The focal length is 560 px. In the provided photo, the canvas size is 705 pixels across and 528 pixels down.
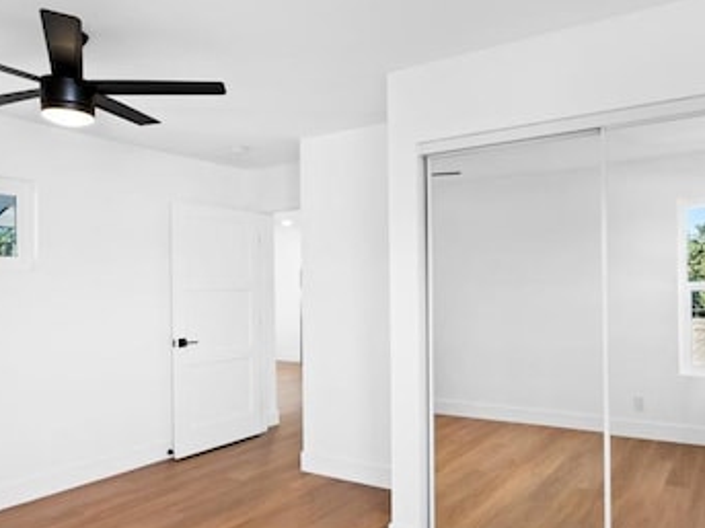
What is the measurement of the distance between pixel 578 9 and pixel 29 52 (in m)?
2.70

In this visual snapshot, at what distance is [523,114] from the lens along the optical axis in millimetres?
2789

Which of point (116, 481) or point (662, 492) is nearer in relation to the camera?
point (662, 492)

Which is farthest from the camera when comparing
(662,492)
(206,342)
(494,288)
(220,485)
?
(206,342)

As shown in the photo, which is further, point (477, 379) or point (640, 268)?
point (477, 379)

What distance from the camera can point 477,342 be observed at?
10.2 feet

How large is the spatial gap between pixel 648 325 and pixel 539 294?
549 mm

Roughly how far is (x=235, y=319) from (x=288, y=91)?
2534mm

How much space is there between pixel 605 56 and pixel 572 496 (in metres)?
2.22

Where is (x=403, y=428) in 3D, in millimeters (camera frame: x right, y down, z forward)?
(293, 929, 3117)

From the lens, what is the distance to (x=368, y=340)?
167 inches

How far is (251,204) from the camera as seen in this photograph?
574 cm

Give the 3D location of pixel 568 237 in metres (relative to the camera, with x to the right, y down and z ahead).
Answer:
(1.10, -0.13, 2.81)

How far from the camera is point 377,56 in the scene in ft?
9.95

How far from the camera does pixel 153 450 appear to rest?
4764mm

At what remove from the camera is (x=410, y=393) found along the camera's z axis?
309 cm

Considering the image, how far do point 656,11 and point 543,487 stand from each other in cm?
245

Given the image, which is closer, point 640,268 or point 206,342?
point 640,268

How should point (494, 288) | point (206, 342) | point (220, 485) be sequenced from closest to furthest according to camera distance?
point (494, 288) → point (220, 485) → point (206, 342)

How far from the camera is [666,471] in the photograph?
101 inches

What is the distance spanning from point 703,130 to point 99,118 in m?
3.66

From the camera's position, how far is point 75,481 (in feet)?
13.9

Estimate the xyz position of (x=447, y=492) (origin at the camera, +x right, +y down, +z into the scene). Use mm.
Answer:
(547, 1316, 3158)
